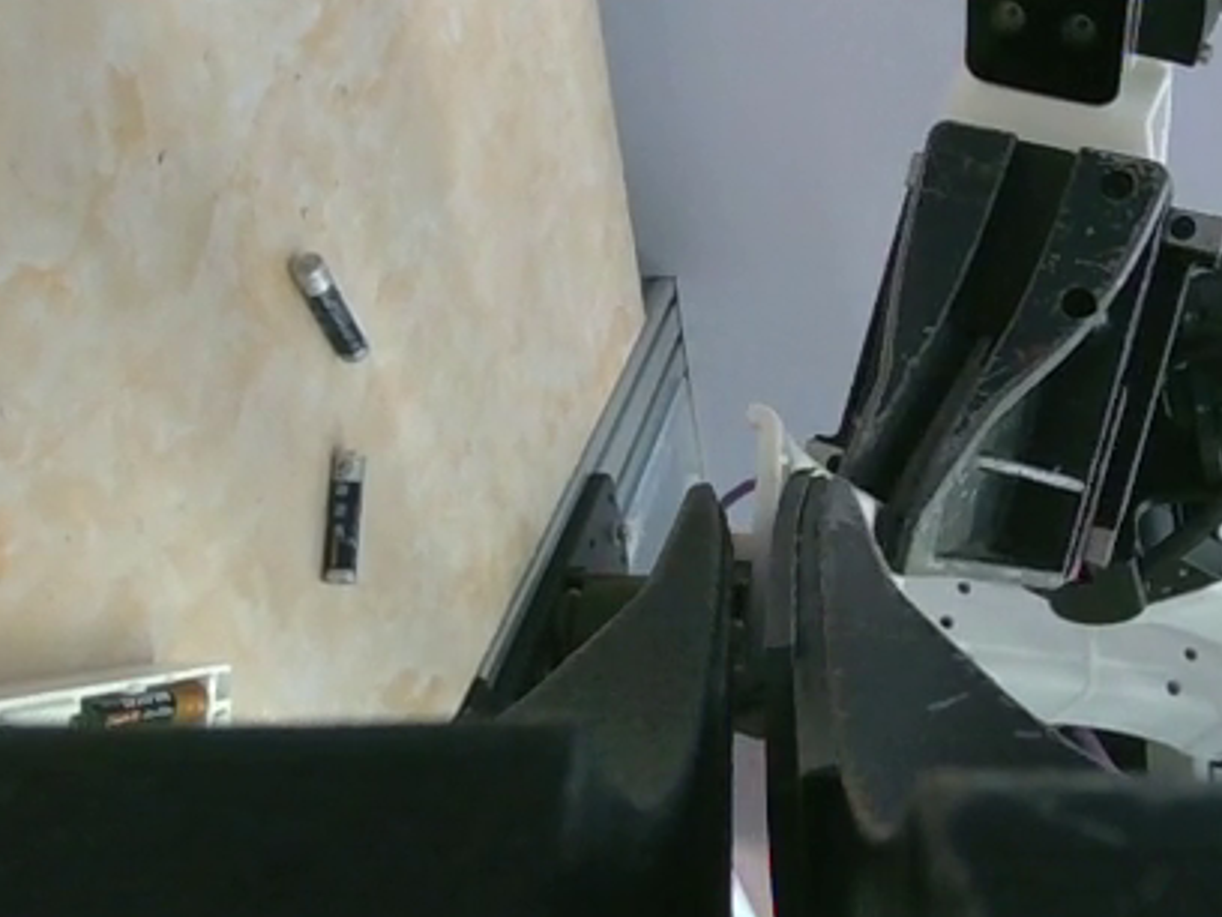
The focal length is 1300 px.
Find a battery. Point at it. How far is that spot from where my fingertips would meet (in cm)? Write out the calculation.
Where the fingertips would meet: pixel (776, 507), depth ≈ 14.9 cm
Battery: pixel (345, 504), depth ≈ 42.1 cm
Ahead = object depth - fingertip depth = 42.1 - 14.9 = 27.2 cm
Right of the fingertips ≈ -14.0 cm
Down from the fingertips ≈ 3.5 cm
Distance = √(ahead² + right² + down²) = √(27.2² + (-14.0)² + 3.5²) = 30.8 cm
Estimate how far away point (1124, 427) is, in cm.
31.1
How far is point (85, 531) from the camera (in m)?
0.306
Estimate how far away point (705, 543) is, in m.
0.119
